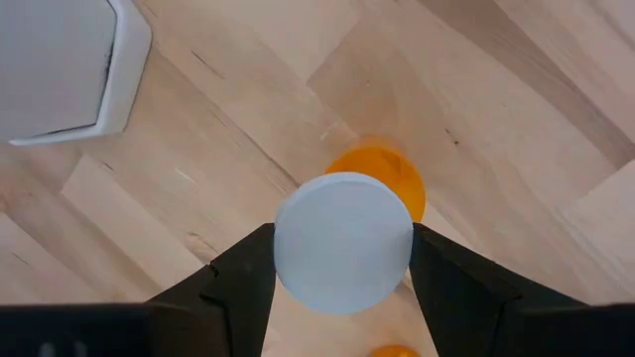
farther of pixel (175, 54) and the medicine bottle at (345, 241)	pixel (175, 54)
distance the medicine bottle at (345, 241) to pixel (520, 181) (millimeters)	130
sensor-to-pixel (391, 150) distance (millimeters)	182
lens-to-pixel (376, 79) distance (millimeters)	175
